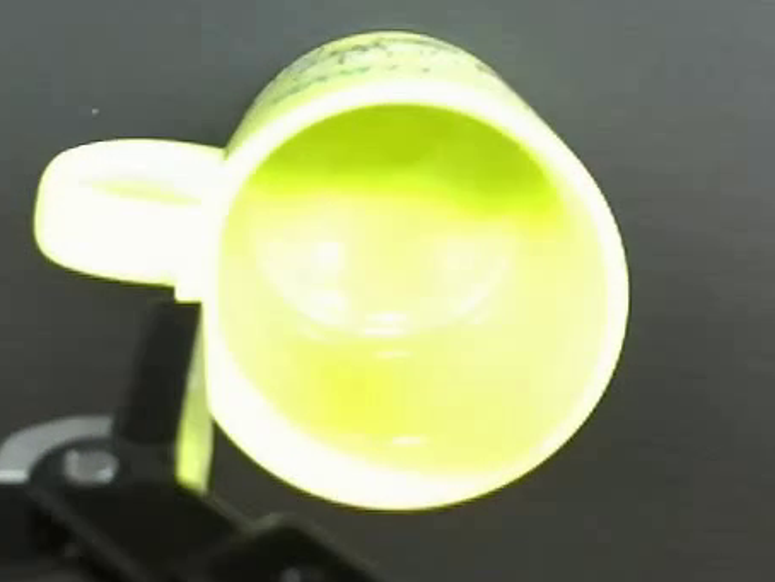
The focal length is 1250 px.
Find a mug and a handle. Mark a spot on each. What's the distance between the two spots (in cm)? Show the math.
Mug: at (390, 241), depth ≈ 32.1 cm
Handle: at (125, 190), depth ≈ 27.1 cm
Offset in the image plane ≈ 6.1 cm
Depth offset = 32.1 − 27.1 = 5.0 cm
Straight-line distance = √(offset in the image plane² + depth offset²) = √(6.1² + 5.0²) = 7.9 cm
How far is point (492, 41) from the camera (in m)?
0.32
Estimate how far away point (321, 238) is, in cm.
32.1
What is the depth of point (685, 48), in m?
0.32
